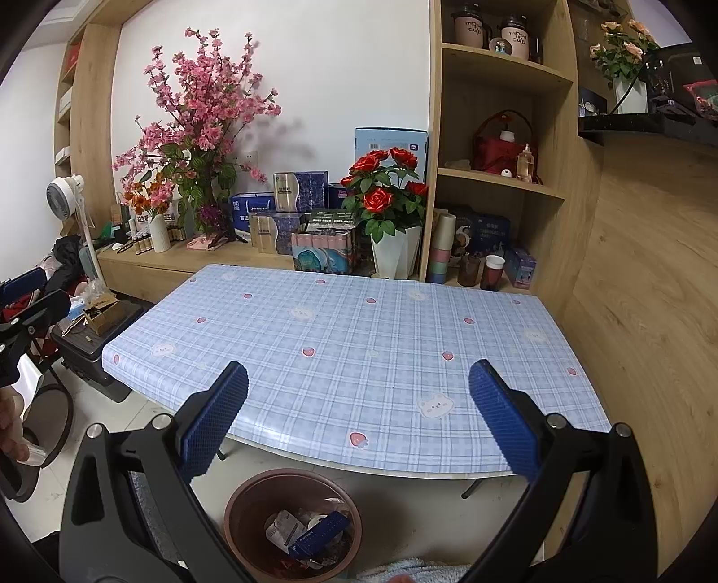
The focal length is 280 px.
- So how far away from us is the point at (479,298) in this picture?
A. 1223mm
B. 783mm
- B. 783mm
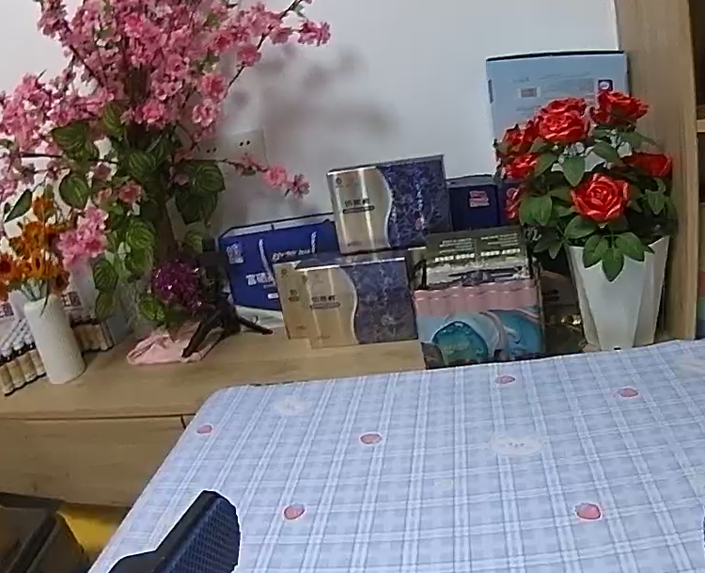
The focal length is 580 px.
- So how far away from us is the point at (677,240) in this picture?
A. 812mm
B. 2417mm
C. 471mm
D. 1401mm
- A. 812mm
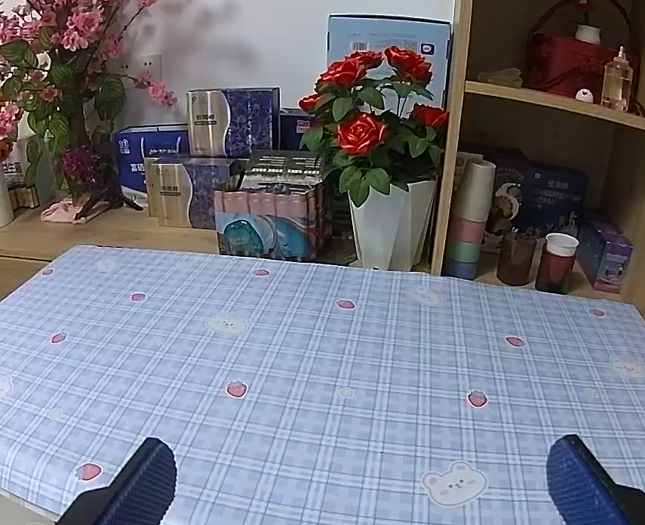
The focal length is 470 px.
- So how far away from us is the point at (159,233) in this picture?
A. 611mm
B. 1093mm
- B. 1093mm
